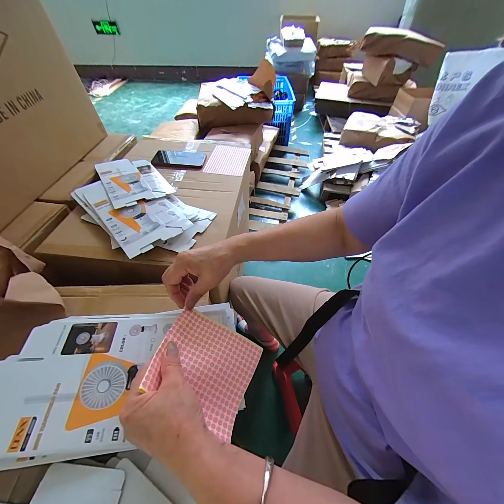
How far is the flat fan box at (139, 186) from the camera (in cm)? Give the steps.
Edges: (112, 205), (174, 188)
Physical span ≈ 18.2 cm
Apparent span = √((174 - 112)² + (205 - 188)²) = 64 px
Focal length ≈ 220 px
Depth = focal length · physical span / apparent span = 220 · 18.2 / 64 = 62.6 cm
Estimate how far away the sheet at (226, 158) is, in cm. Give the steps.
Edges: (208, 157), (247, 163)
Physical span ≈ 12.7 cm
Apparent span = √((247 - 208)² + (163 - 157)²) = 39 px
Depth = focal length · physical span / apparent span = 220 · 12.7 / 39 = 71.6 cm
